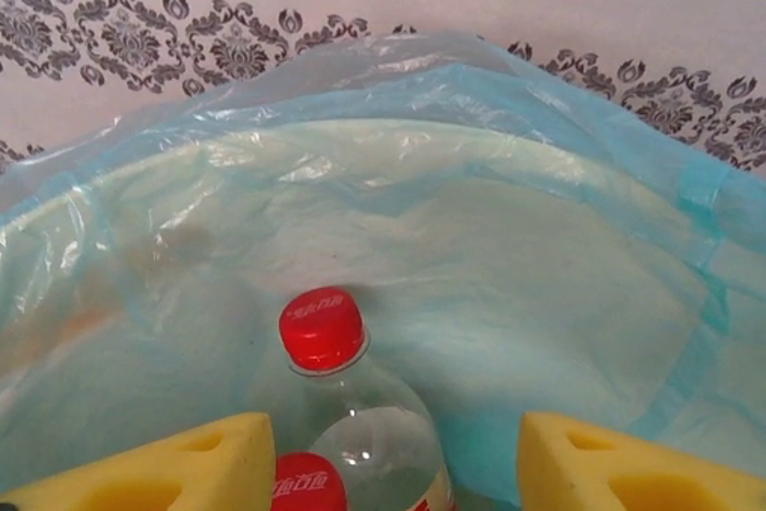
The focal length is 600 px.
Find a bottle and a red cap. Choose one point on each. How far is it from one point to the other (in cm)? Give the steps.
Bottle: at (364, 418), depth ≈ 21.8 cm
Red cap: at (323, 335), depth ≈ 20.3 cm
Gap in the image plane ≈ 3.6 cm
Depth gap = 21.8 - 20.3 = 1.5 cm
Straight-line distance = √(gap in the image plane² + depth gap²) = √(3.6² + 1.5²) = 3.9 cm
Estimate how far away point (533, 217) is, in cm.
17.9
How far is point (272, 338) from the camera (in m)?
0.219
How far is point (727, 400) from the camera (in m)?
0.152
